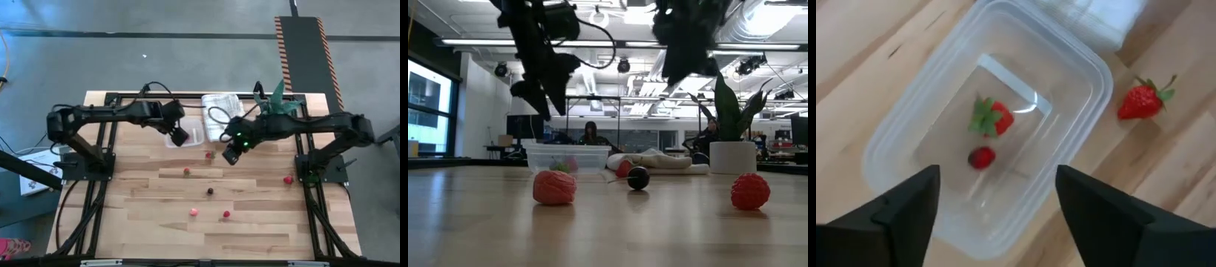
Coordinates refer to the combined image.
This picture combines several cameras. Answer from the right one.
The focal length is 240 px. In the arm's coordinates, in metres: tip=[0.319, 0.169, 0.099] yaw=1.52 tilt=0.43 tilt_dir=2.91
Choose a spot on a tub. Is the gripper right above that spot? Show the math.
Tub: pixel (891, 141)
Going straight down, the gripper lands at: (983, 165)
Error right in the image ≈ -0.070 m
Error up in the image ≈ 0.020 m
Image right, in the arm's axes = (cos(yaw), sin(yaw)) = (cos(1.52), sin(1.52)) = (0.051, 0.999)
Image up, in the arm's axes = (-sin(yaw), cos(yaw)) = (-0.999, 0.051)
Move = error right × image right + error up × image up = -0.070 × (0.051, 0.999) + 0.020 × (-0.999, 0.051) = (-0.024, -0.069) m
New position = tip + move = (0.319, 0.169) + (-0.024, -0.069) = (0.295, 0.100) m
Distance to move = √((-0.024)² + (-0.069)²) = 0.073 m
Lined up (within 0.02 m)? 0.073 ≥ 0.02, so no
